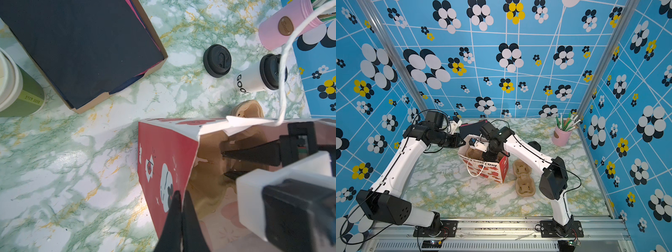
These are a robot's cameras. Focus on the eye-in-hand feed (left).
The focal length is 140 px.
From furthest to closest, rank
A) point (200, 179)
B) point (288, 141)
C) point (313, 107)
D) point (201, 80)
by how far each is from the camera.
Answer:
1. point (313, 107)
2. point (201, 80)
3. point (200, 179)
4. point (288, 141)

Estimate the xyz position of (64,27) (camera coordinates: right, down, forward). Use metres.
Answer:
(-0.178, -0.160, 0.250)

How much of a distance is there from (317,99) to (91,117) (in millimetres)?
872

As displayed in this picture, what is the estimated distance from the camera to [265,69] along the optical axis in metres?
0.331

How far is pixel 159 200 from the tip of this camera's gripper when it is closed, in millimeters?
46

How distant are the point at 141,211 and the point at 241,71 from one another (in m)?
0.455

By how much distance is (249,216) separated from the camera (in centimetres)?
9.3

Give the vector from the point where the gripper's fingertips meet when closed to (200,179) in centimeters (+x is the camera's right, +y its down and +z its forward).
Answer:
(4.3, 2.9, 11.6)

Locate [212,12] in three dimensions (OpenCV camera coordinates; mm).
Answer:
(143, -337, 420)

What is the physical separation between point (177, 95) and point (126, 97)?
0.420 feet

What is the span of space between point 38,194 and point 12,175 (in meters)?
0.049

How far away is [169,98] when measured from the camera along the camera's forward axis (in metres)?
0.361

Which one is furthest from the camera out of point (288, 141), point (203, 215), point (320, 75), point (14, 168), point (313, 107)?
point (313, 107)

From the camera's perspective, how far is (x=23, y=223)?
0.267 metres

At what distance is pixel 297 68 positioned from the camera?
0.565 m

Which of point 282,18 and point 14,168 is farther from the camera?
point 282,18

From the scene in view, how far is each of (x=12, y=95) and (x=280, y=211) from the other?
0.276m

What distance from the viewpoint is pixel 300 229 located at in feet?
0.226

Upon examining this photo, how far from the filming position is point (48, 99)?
28.0cm

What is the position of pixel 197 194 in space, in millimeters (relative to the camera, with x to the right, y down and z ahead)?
(44, 90, 202)

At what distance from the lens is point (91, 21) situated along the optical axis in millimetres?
263

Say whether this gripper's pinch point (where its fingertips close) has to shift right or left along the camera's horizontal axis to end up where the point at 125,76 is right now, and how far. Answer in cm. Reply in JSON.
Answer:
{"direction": "left", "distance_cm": 8.9}

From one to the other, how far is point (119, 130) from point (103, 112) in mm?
50

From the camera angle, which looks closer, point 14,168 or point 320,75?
point 14,168

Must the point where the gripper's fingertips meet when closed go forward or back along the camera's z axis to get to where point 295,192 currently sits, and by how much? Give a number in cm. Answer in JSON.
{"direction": "back", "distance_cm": 2.3}

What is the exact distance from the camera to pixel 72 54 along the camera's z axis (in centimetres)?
25.2

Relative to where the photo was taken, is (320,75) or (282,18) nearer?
(282,18)
